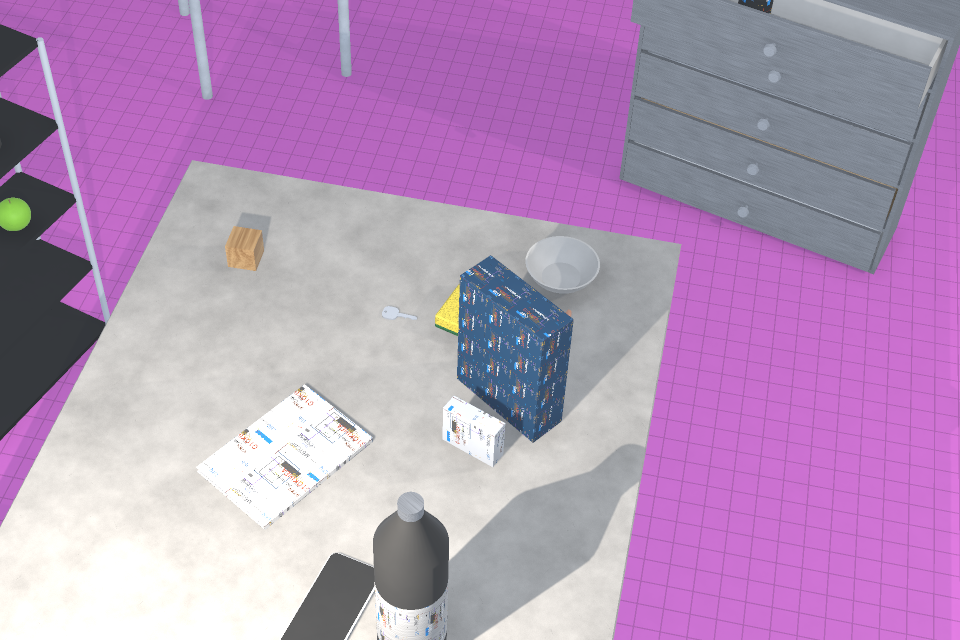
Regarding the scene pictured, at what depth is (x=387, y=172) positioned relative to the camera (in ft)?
12.03

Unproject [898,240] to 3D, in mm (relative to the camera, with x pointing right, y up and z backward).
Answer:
(1035, 197, -3559)

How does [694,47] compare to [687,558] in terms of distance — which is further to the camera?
[694,47]

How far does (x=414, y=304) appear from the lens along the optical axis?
2.22 metres

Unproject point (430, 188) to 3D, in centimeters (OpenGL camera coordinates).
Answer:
(-12.5, 33.2, -363.2)

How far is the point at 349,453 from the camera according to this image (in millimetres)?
2013

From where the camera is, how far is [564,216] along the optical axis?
140.93 inches

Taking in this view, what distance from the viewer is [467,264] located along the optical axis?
7.477 feet

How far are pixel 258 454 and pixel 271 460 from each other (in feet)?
0.07

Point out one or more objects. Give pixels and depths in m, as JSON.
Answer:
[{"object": "bowl", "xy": [562, 264], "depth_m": 2.280}, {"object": "box", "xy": [513, 347], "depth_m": 1.948}]

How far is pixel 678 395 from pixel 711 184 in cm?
60.3

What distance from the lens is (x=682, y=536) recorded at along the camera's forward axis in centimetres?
296.1

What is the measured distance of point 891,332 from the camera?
3354mm

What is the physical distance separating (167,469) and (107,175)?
1799 millimetres

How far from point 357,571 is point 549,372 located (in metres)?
0.37

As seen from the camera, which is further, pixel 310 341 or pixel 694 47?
pixel 694 47

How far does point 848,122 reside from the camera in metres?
3.21

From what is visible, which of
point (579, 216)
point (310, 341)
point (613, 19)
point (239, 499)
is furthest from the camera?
point (613, 19)
